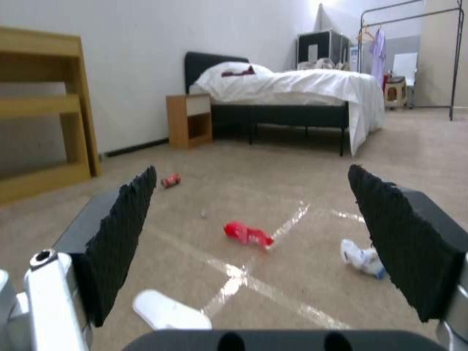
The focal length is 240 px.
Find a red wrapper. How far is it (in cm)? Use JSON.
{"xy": [247, 234], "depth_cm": 97.7}
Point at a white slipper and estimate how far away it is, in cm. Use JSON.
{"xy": [168, 309], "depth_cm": 69.3}
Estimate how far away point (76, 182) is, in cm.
175.4
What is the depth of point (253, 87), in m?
2.529
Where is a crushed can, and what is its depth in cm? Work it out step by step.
Pixel: (170, 181)
Edge pixels: (163, 186), (180, 176)
Size in the image = √((180 − 163)² + (186 − 176)²) = 20 px
Physical size ≈ 12.8 cm
Depth = focal length × physical size ÷ size in the image = 240 × 12.8 ÷ 20 = 153.6 cm
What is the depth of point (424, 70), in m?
5.069
